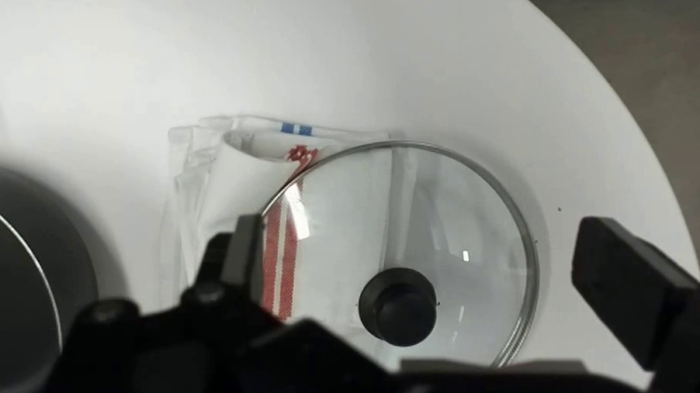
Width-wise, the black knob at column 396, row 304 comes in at 0.06 m.
